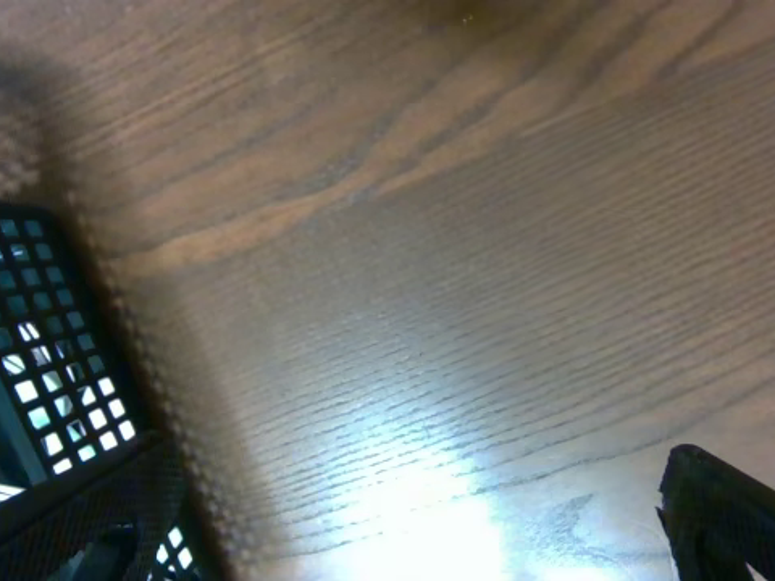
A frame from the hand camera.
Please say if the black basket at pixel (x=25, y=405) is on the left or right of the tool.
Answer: left
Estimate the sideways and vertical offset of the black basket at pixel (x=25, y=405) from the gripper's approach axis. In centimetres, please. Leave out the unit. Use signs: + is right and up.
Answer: [-15.8, -5.9]
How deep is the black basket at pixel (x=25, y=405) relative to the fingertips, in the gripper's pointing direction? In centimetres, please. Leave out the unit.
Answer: 9.8
